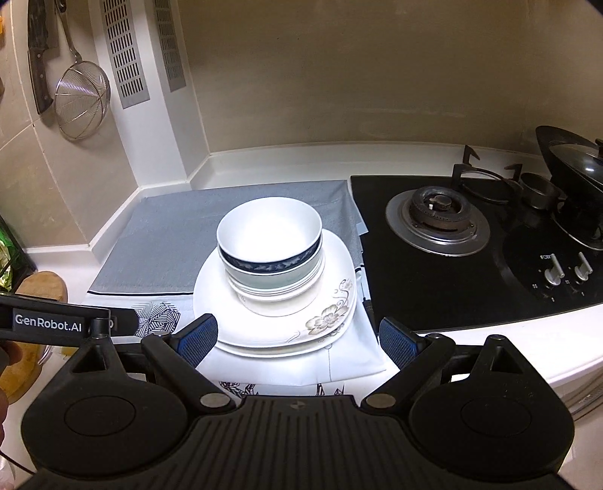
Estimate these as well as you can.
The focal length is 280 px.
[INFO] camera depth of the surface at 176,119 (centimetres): 57.3
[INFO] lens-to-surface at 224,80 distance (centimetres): 61.4
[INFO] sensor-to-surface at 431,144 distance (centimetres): 68.5
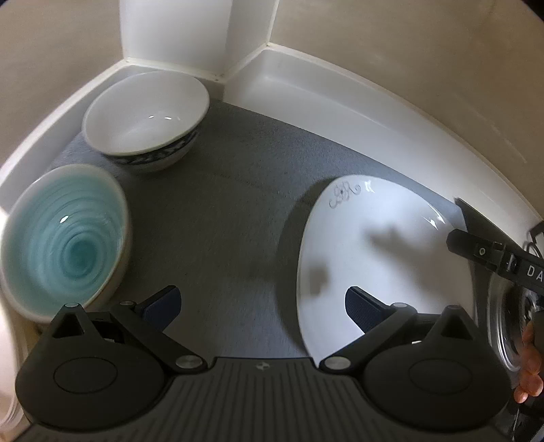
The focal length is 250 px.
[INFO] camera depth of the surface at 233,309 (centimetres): 18.6
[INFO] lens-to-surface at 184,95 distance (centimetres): 21.8
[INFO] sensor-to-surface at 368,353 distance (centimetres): 6.4
